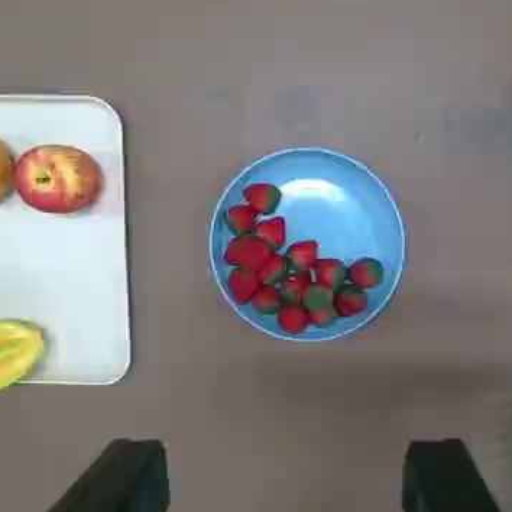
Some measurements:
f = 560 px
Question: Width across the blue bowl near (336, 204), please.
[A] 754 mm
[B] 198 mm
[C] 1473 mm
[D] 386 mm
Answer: [B] 198 mm

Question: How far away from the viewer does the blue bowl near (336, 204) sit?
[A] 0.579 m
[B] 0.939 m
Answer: [A] 0.579 m

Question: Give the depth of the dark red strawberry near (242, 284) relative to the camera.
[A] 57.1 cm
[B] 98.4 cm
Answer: [A] 57.1 cm

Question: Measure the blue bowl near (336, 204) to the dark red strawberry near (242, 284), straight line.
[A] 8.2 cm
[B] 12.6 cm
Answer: [B] 12.6 cm

